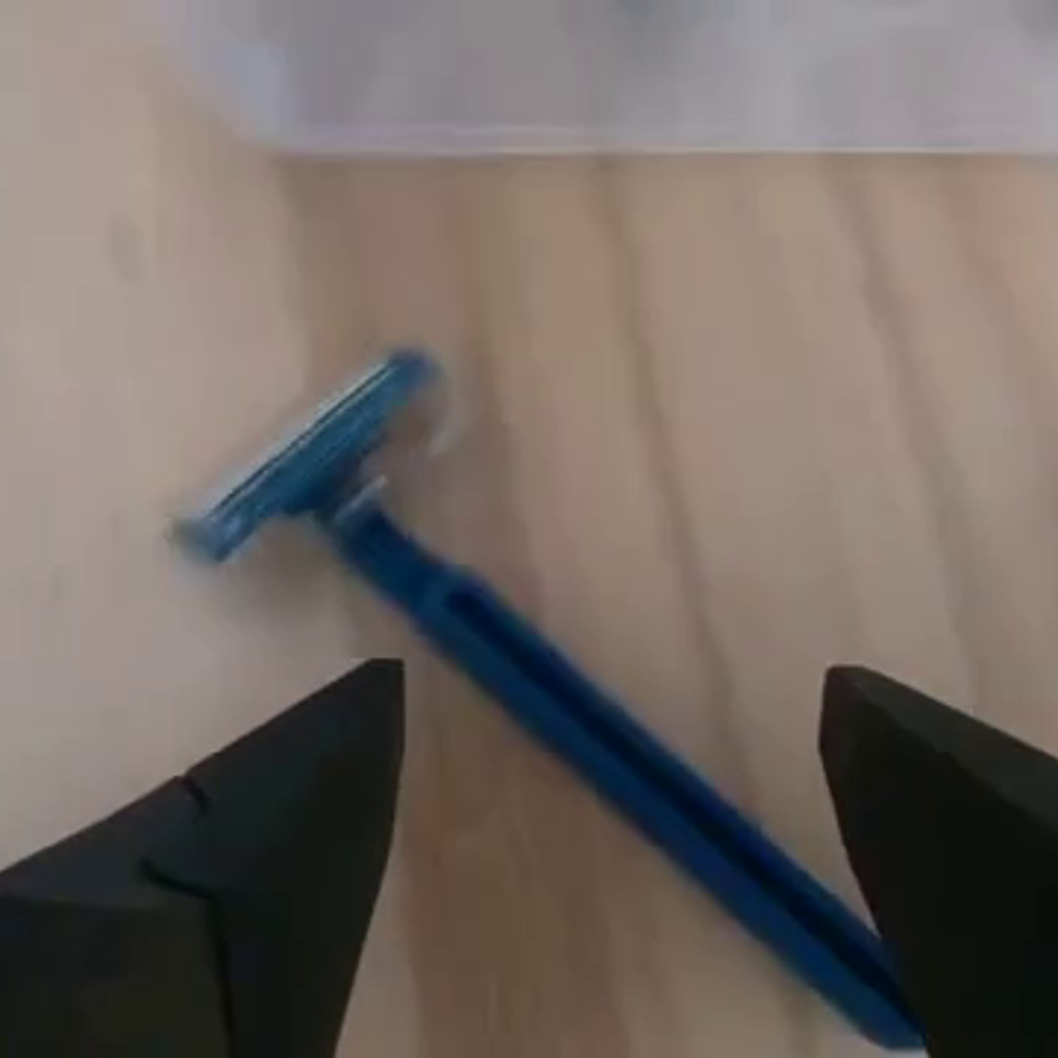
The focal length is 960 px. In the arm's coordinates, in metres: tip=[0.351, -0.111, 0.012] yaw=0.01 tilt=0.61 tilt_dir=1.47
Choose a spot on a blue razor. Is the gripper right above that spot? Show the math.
Blue razor: at (489, 636)
Spot straight below the gripper: (608, 709)
Offset right in the picture ≈ -0.016 m
Offset up in the picture ≈ 0.010 m
Picture right, in the arm's axes = (cos(yaw), sin(yaw)) = (cos(0.01), sin(0.01)) = (1.000, 0.010)
Picture up, in the arm's axes = (-sin(yaw), cos(yaw)) = (-0.010, 1.000)
Move = offset right × picture right + offset up × picture up = -0.016 × (1.000, 0.010) + 0.010 × (-0.010, 1.000) = (-0.016, 0.010) m
New position = tip + move = (0.351, -0.111) + (-0.016, 0.010) = (0.335, -0.101) m
Distance to move = √((-0.016)² + 0.010²) = 0.019 m
Lined up (within 0.02 m)? 0.019 < 0.02, so yes
